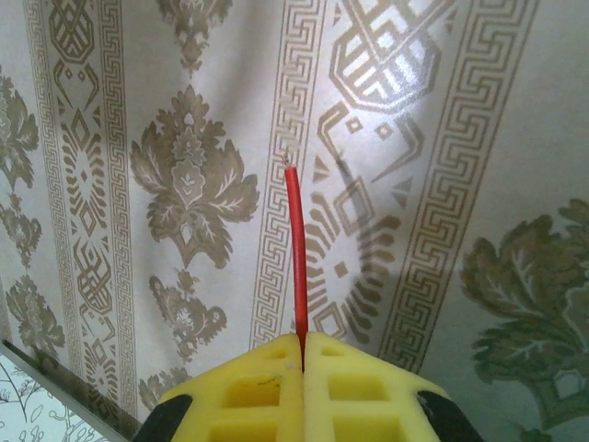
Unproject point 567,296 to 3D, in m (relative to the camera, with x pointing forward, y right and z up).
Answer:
(0.092, 0.070, -0.019)

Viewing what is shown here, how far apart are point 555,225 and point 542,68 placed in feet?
0.125

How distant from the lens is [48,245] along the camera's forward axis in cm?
21.6

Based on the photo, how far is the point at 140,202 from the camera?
16.5 cm

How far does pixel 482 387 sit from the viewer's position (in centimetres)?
11.0

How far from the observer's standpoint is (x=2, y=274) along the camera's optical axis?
25.6 cm

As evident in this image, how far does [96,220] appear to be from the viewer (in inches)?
7.30

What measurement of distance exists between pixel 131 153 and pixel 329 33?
103 millimetres

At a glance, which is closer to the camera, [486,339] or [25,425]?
[486,339]

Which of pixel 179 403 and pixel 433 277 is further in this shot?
pixel 433 277

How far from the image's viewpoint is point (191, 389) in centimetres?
6.7

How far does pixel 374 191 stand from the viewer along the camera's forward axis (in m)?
0.110

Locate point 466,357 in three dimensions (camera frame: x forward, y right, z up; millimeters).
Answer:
(110, 52, -42)

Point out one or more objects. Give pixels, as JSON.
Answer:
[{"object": "red cable", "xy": [297, 249]}]

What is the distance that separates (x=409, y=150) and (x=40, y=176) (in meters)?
0.201

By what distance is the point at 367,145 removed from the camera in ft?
0.353

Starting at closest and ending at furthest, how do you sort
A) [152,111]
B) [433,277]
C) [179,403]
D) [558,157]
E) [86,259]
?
1. [179,403]
2. [558,157]
3. [433,277]
4. [152,111]
5. [86,259]

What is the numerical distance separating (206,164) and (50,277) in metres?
0.159
